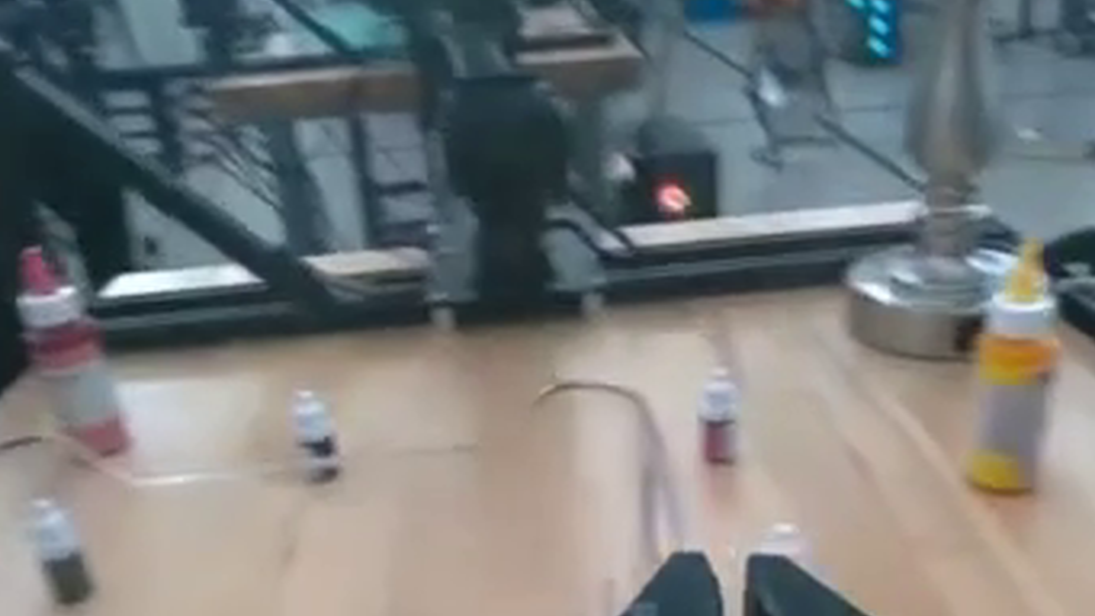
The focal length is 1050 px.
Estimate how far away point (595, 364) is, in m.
0.67
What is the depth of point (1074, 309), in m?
0.68
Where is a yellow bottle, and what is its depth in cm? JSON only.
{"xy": [1022, 348], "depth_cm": 46.7}
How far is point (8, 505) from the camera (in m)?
0.55
